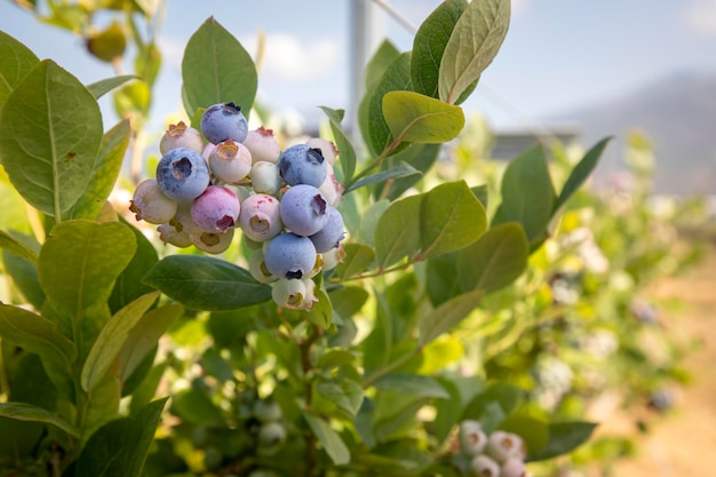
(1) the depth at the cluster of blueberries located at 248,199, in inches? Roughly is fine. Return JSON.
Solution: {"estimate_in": 12}
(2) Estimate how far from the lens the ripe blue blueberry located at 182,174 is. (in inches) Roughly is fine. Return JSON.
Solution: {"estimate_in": 12}
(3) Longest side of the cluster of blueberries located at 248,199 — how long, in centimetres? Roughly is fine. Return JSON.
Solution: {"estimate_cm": 6}
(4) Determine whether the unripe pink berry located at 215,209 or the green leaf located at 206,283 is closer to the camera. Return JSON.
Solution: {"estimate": "unripe pink berry"}
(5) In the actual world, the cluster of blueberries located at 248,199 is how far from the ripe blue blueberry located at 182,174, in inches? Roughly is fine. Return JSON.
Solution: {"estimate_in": 1}
